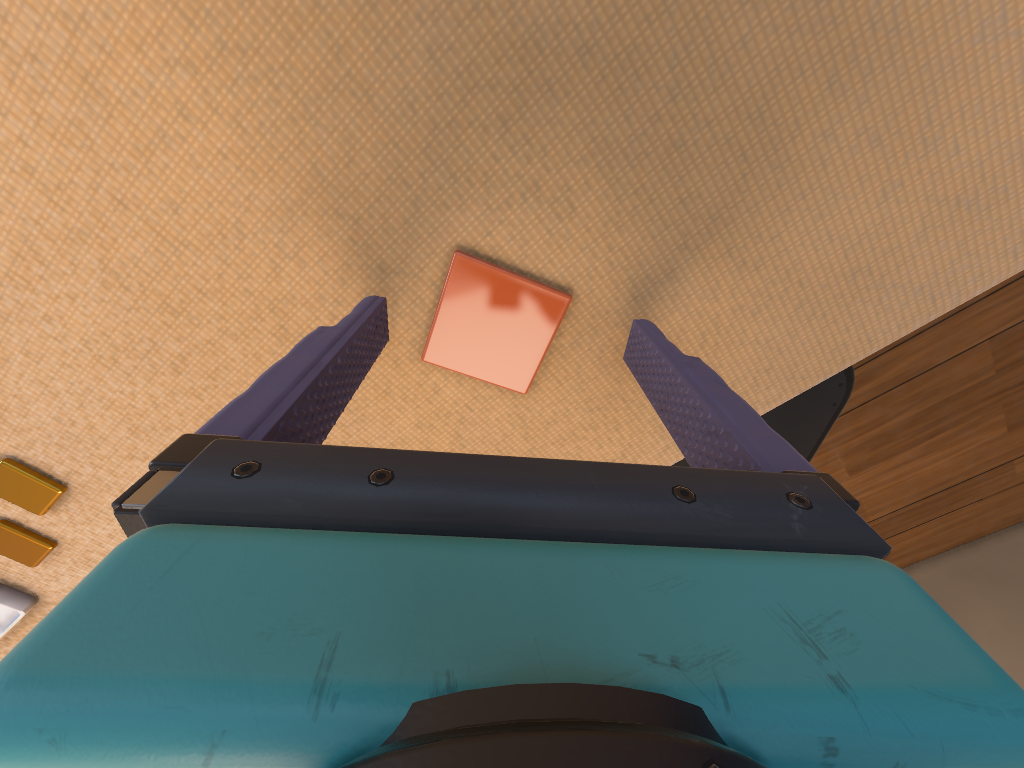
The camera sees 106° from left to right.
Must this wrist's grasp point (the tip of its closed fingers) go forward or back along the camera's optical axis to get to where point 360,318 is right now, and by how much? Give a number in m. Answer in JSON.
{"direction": "back", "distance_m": 0.039}

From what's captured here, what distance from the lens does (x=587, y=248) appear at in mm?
206

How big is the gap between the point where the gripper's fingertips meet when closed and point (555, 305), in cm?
3.1

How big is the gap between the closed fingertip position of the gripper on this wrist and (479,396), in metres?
0.062

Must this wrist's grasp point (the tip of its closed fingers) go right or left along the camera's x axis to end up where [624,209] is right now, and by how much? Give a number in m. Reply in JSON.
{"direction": "right", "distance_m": 0.059}

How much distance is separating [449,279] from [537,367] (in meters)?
0.073

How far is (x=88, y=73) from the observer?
0.166 m

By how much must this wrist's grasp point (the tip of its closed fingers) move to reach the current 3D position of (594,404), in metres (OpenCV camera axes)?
(0.056, 0.043, 0.050)

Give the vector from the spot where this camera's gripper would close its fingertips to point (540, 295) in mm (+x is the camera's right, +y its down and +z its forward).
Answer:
(17, -20, 7)

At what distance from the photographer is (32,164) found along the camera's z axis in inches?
7.15

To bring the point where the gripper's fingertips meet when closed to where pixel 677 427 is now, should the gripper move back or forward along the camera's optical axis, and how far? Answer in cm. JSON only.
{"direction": "back", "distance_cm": 5.8}

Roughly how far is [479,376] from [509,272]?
0.066 meters

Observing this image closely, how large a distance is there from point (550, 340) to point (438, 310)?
6.7cm

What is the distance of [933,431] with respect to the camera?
1193mm

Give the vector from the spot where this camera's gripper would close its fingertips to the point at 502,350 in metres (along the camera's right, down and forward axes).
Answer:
(-0.005, 0.009, 0.023)

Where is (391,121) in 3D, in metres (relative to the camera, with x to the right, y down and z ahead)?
(-0.055, -0.121, 0.177)

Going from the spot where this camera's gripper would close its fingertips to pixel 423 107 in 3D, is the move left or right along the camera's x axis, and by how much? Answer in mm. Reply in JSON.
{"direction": "left", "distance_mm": 39}

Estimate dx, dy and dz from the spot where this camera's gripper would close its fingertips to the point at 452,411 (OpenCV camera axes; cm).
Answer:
(-3.9, 4.8, 5.0)

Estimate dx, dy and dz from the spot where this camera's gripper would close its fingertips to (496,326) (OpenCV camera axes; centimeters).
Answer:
(-0.8, -0.4, 1.6)

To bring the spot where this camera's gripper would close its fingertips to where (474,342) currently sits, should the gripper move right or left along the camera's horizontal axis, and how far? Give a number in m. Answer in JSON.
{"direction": "left", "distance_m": 0.021}
